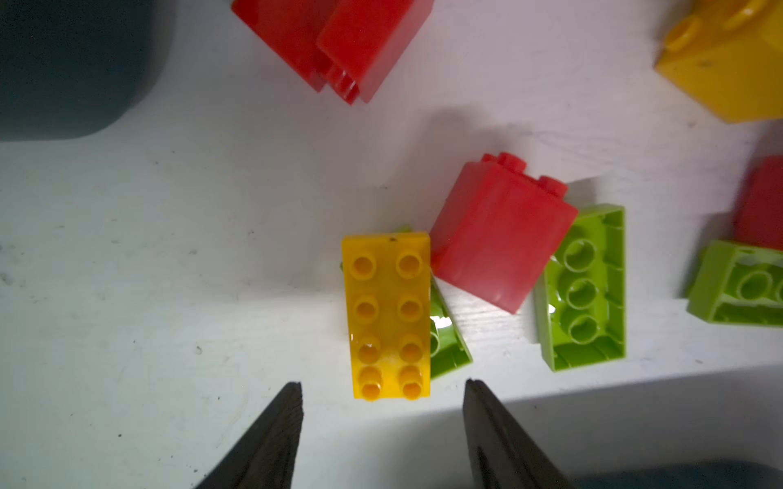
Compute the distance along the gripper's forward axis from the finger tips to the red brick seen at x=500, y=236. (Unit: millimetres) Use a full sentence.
Depth-wise, along the approach, the red brick seen at x=500, y=236 lies in front of the fingers by 17 mm.
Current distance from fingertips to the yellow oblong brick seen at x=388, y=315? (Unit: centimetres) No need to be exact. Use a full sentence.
The yellow oblong brick seen at x=388, y=315 sits 3 cm from the gripper's fingertips.
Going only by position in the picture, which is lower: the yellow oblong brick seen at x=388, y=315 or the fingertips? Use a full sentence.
In the picture, the fingertips appear lower than the yellow oblong brick seen at x=388, y=315.
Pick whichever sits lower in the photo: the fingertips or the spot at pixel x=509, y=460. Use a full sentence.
The spot at pixel x=509, y=460 is lower in the photo.
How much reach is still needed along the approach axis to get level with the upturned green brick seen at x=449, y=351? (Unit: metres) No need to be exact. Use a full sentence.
To be level with the upturned green brick seen at x=449, y=351, the gripper must still advance 0.03 m.
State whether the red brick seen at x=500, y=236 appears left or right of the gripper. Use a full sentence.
The side of the gripper that the red brick seen at x=500, y=236 is on is the right.
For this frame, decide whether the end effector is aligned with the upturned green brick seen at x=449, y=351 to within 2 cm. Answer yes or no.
No.
